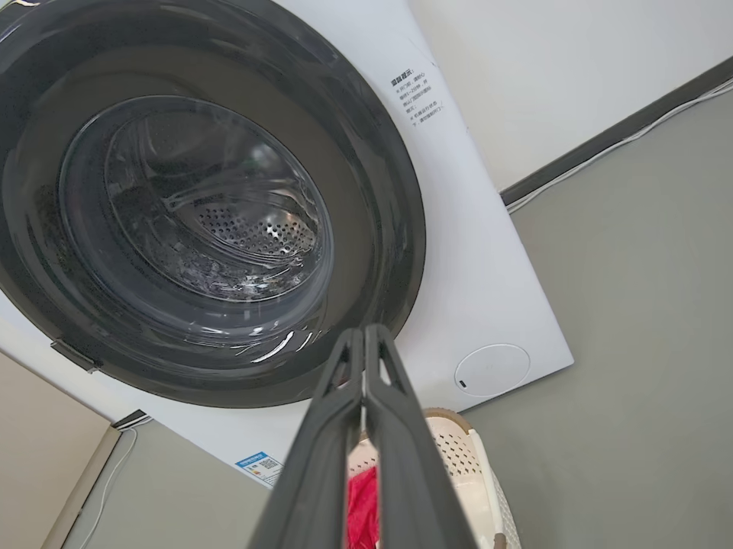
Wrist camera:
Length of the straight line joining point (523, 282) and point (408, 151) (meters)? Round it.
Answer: 0.23 m
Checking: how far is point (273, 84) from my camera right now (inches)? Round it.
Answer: 11 in
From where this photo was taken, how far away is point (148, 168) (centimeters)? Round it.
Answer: 39 cm
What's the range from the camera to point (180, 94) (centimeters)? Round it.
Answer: 31 cm
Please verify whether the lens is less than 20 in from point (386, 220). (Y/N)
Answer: Y
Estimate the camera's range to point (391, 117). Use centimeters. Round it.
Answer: 35 cm
